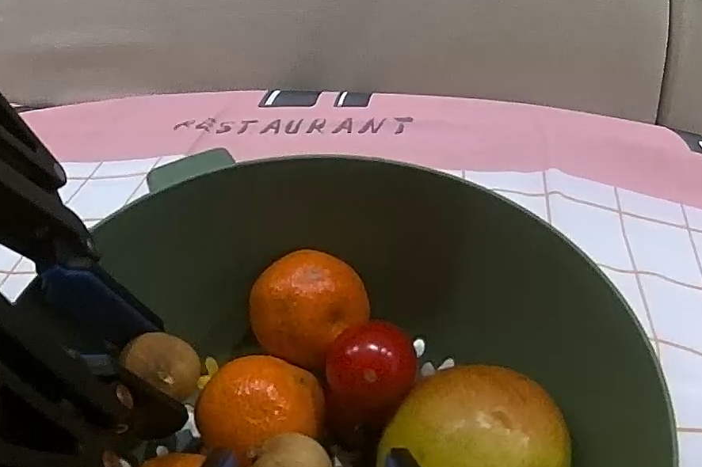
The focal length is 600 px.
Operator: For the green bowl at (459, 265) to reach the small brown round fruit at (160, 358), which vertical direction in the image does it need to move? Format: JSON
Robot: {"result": "down"}
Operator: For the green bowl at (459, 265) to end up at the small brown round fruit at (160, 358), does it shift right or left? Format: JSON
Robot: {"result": "left"}
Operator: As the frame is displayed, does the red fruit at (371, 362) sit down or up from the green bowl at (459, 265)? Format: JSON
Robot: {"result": "down"}
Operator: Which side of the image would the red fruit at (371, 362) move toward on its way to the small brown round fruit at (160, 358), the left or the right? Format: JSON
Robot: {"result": "left"}
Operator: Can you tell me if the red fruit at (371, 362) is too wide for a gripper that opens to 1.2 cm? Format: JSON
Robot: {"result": true}
